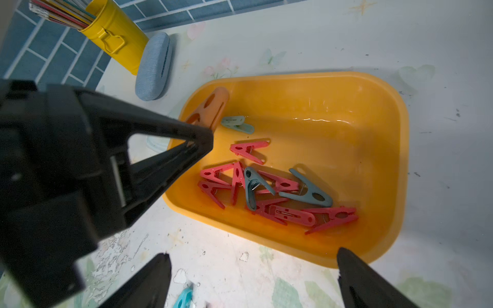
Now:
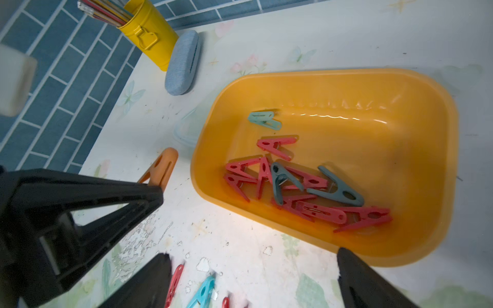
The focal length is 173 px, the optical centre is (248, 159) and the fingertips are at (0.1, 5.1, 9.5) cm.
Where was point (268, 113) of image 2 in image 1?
[240, 118]
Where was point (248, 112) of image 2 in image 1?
[221, 116]
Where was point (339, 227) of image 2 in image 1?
[310, 229]
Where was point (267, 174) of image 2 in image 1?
[240, 179]
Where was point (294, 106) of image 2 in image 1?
[264, 110]
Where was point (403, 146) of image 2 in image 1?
[365, 145]
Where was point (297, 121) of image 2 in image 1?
[268, 124]
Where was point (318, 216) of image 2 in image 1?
[290, 219]
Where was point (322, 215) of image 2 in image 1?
[293, 219]
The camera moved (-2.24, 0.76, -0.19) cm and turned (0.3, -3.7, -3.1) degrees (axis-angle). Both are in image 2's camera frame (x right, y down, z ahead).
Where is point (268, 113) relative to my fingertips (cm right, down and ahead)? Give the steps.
In image 1: (240, 118)
Lens distortion: small
Without the rotation = (240, 118) rotated by (-0.3, 3.7, 3.1) degrees = (253, 119)
Disparity in x = 253 - 268 = -15 px
Pixels from centre = 253 - 248 = 5 px
Depth = (focal length * move right - pixels from centre * move ahead) / disparity = (173 * (-2.24) - 5 * (-0.19)) / (-15) = (-387.52 - (-0.95)) / (-15) = -386.57 / (-15) = 25.8 cm
Right of the camera ≈ 3.0 cm
Down from the camera ≈ -6.3 cm
From the fingertips = (right, down, depth) - fingertips = (3.0, -6.3, 25.8) - (0.1, 5.1, 9.5) = (2.9, -11.4, 16.3) cm
Between the fingers? no
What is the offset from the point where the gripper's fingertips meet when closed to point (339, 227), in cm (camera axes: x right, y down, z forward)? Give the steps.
In image 1: (310, 229)
Lens distortion: small
Without the rotation = (310, 229) rotated by (-0.3, 3.7, 3.1) degrees = (319, 235)
Disparity in x = 319 - 339 = -20 px
Pixels from centre = 319 - 248 = 71 px
Depth = (focal length * move right - pixels from centre * move ahead) / disparity = (173 * (-2.24) - 71 * (-0.19)) / (-20) = (-387.52 - (-13.49)) / (-20) = -374.03 / (-20) = 18.7 cm
Right of the camera ≈ 9.8 cm
Down from the camera ≈ 6.8 cm
From the fingertips = (right, down, depth) - fingertips = (9.8, 6.8, 18.7) - (0.1, 5.1, 9.5) = (9.7, 1.7, 9.2) cm
Between the fingers? no
